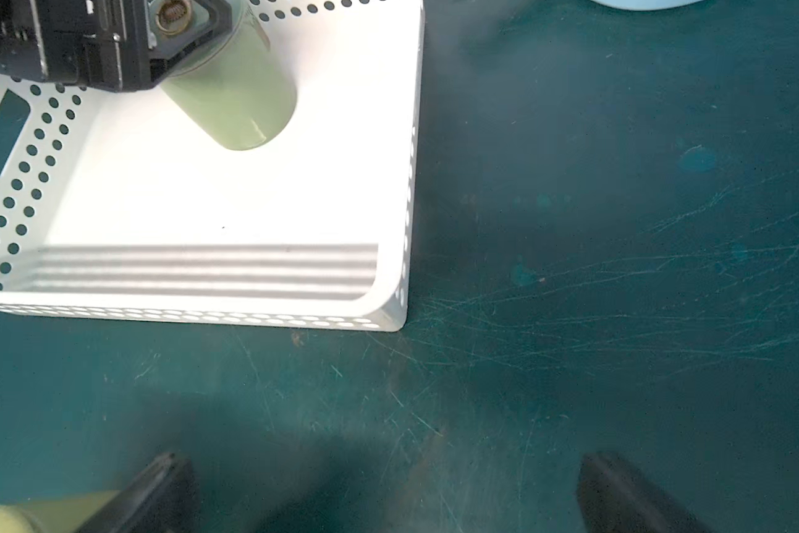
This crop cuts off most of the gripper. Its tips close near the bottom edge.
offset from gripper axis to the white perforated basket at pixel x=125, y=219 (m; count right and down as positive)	[-0.211, 0.041]
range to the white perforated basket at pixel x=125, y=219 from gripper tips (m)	0.328
